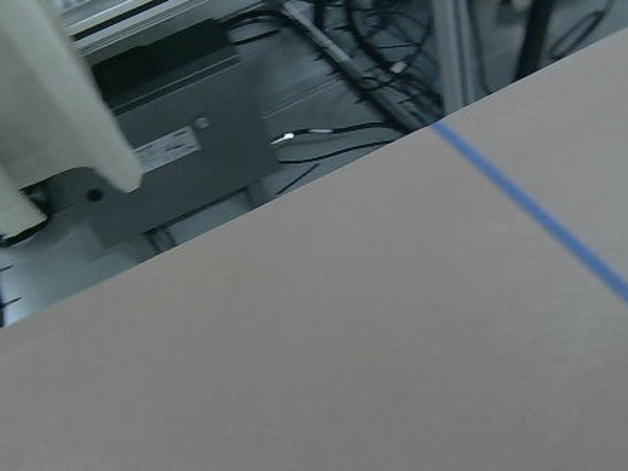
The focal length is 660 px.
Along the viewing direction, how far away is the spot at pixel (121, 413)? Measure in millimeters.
403 millimeters.
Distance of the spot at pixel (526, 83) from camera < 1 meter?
Yes.
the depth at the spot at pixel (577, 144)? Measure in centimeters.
47.2 centimeters.
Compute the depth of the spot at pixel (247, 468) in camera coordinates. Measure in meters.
0.355 meters.
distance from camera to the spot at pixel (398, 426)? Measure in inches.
13.8 inches.
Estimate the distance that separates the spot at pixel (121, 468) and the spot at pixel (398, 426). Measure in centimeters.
16.0 centimeters.
